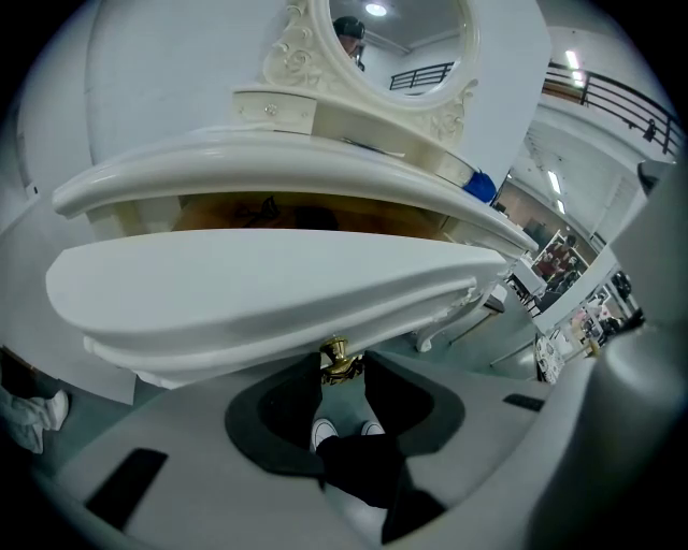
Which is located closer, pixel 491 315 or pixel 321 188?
pixel 321 188

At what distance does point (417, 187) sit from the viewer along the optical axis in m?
0.12

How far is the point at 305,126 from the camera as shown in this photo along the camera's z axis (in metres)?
0.27

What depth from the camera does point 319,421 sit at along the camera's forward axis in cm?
48.4

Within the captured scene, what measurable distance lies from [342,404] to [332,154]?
0.76 m

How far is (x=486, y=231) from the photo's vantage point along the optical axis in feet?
0.73

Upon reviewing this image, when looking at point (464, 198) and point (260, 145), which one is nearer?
point (260, 145)

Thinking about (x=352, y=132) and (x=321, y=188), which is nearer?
(x=321, y=188)

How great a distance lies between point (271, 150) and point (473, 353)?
1.41m

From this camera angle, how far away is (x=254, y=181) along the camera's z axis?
8.2 centimetres

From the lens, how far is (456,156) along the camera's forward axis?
364 mm

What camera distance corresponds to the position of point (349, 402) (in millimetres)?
568

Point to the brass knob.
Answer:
[337,364]

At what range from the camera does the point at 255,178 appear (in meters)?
0.08

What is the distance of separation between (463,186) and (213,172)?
26.70 inches

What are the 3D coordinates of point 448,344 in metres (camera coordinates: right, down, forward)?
(0.681, 0.441, 0.885)

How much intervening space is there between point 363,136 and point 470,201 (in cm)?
38.6

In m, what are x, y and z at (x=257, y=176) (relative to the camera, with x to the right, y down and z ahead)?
(-0.049, -0.058, 0.080)
